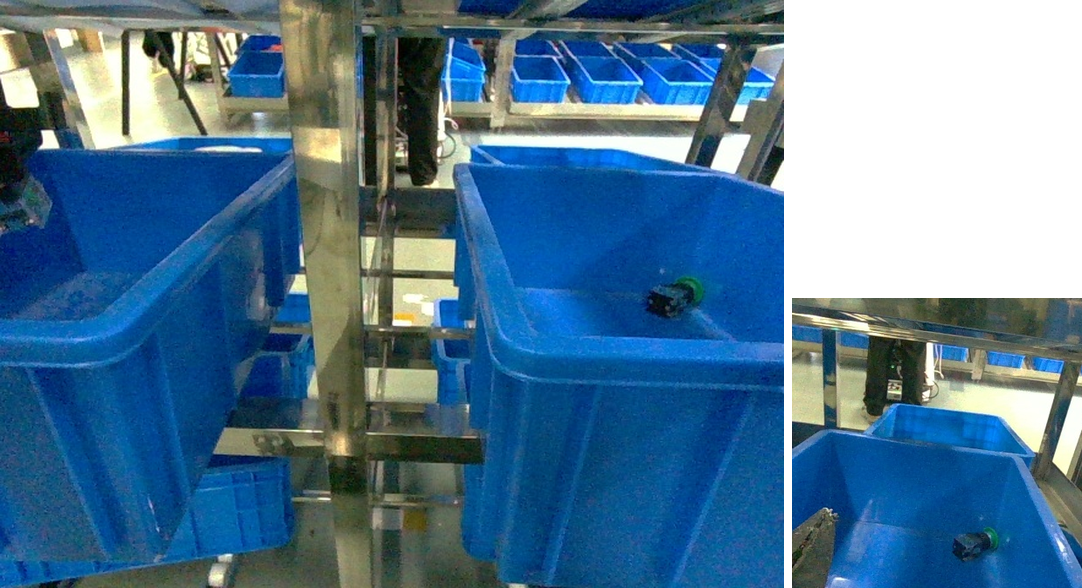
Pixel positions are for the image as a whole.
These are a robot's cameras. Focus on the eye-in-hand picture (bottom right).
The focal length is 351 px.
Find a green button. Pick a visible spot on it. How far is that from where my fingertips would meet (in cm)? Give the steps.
Where the fingertips would meet: at (979, 520), depth ≈ 10.1 cm
Green button: at (975, 544), depth ≈ 58.2 cm
Forward = object depth - fingertip depth = 58.2 - 10.1 = 48.1 cm
Right of the fingertips ≈ 3.7 cm
Down from the fingertips ≈ 14.7 cm
Straight-line distance = √(forward² + right² + down²) = √(48.1² + 3.7² + 14.7²) = 50.4 cm
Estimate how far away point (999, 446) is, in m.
0.955
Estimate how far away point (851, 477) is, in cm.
63.1
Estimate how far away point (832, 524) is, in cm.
9.9
